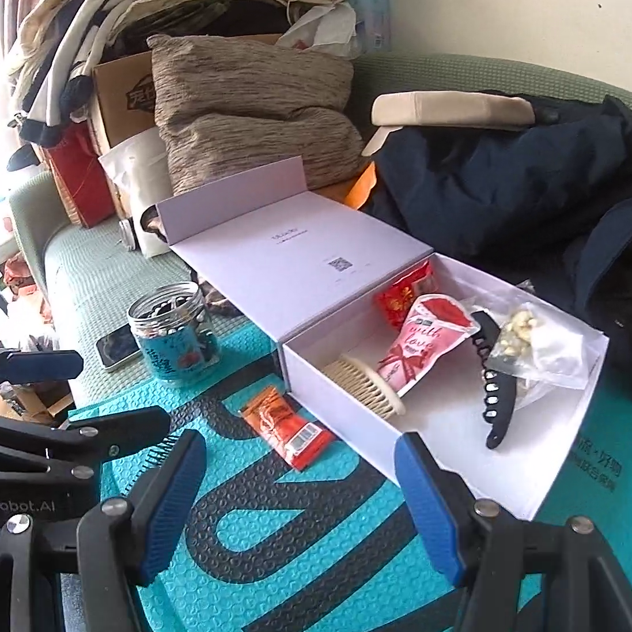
1. An arrow drawn on the photo from the red packet seen at (402, 292) to the teal jar points which way horizontally, left or right? Format: JSON
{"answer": "left"}
2. Suppose the orange-red sachet seen at (287, 431) slid a tiny bit left within the picture. Would its on-screen distance from the pink pouch grow? Format: JSON
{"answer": "yes"}
3. Does the pink pouch fall inside the right half of the frame? Format: JSON
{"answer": "yes"}
4. Viewed upside down, would the teal jar look lower in the photo than the orange-red sachet seen at (287, 431)? Format: JSON
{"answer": "yes"}
5. Name the side of the orange-red sachet seen at (287, 431) where the teal jar isn't, left or right. Format: JSON
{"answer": "right"}
